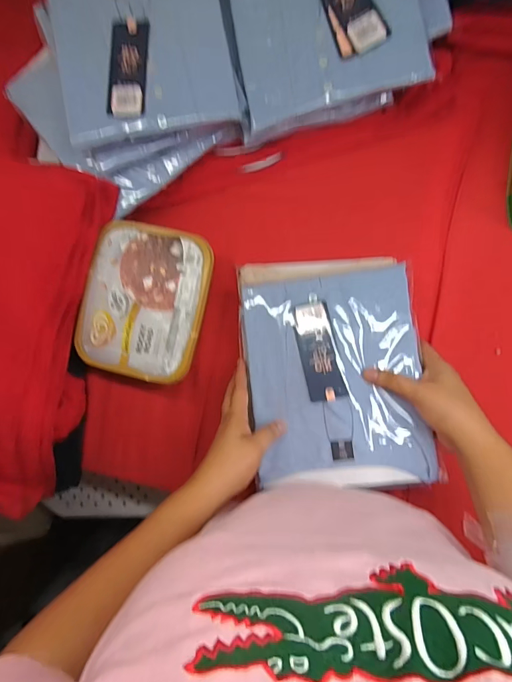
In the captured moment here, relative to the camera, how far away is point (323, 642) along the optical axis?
0.685 feet

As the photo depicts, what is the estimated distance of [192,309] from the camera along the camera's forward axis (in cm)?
50.8

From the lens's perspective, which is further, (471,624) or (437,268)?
(437,268)

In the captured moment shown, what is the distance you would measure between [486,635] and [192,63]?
57.7 cm

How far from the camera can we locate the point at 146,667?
0.660 ft

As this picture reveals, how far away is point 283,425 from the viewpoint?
485 mm

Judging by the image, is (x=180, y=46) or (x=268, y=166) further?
(x=268, y=166)

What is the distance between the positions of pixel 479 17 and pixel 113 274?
0.546m

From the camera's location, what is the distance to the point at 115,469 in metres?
0.574

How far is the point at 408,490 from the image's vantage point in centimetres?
54.2

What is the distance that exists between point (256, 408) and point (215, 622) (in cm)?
30.0

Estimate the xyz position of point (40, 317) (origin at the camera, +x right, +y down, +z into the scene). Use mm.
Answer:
(-272, -30, 474)

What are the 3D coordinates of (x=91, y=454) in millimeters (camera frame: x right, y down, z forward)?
(-252, 172, 581)

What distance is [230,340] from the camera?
0.578 m

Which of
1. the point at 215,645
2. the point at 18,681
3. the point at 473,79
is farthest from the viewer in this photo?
the point at 473,79

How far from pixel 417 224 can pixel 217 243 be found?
28.2cm

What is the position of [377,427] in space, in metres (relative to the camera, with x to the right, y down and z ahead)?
(0.140, 0.101, 0.466)

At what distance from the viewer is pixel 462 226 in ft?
1.817

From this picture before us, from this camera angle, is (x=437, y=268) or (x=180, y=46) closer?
(x=180, y=46)

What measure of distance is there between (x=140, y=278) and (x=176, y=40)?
28.8 cm

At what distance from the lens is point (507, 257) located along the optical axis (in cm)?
55.0

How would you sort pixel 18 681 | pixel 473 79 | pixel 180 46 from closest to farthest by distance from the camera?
pixel 18 681
pixel 180 46
pixel 473 79

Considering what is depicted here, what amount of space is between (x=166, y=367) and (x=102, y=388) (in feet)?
0.477
